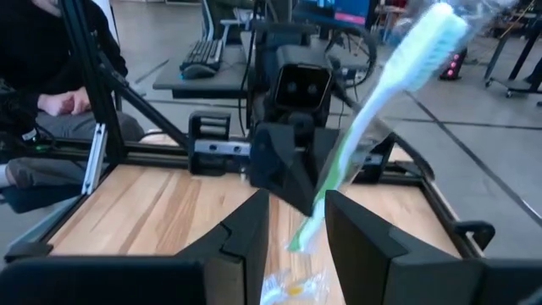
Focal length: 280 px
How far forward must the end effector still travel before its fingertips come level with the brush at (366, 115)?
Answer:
Around 15 mm forward.
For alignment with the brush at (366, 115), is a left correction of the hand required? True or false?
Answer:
false
